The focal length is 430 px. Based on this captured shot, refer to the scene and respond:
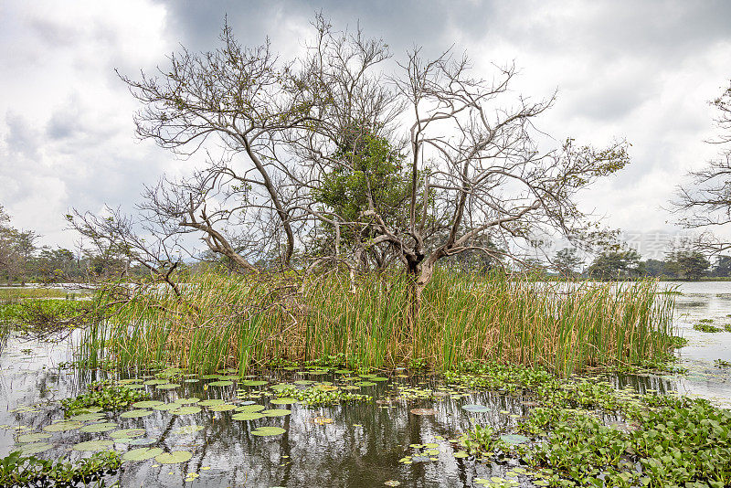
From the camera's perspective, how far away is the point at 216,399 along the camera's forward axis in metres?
4.38

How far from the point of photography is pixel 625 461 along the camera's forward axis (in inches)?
112

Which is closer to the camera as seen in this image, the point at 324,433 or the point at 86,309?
the point at 324,433

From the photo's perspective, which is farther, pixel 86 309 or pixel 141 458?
pixel 86 309

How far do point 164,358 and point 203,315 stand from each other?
2.74ft

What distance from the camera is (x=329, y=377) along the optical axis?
18.0 feet

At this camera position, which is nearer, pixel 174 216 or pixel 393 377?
pixel 393 377

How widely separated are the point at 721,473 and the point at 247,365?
4.92 metres

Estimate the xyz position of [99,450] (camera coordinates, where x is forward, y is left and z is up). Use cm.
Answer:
(309, 191, -148)

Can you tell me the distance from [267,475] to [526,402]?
2.78 metres

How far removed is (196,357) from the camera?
5.86m

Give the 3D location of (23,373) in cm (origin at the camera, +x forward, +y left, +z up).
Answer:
(591, 469, -177)

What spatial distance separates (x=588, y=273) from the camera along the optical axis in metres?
7.26

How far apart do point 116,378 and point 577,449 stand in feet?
17.5

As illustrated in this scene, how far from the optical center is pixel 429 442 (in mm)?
3240

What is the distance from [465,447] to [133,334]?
5.16m

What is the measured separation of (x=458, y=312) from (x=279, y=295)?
2689 mm

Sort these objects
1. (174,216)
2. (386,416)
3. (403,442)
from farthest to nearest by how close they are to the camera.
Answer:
1. (174,216)
2. (386,416)
3. (403,442)

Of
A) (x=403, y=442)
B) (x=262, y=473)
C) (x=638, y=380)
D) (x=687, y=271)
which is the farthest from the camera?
(x=687, y=271)

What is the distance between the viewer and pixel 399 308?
6.55 meters

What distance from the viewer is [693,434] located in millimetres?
2998

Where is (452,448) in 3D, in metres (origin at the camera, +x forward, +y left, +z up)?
(3.14, -0.64, -1.49)

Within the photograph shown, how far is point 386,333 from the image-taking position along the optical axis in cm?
615
